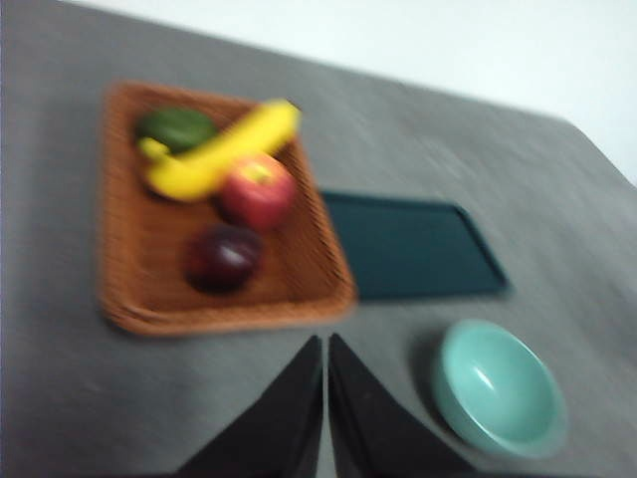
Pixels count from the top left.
What is the distance between the camera and the surface at (517,252) (centimeters)?
Answer: about 65.1 centimetres
what depth is the surface at (591,159) at
Give it in centimeters.
Answer: about 102.0 centimetres
What distance is the surface at (258,305) from the camera at (centimeters)?
Answer: about 40.9 centimetres
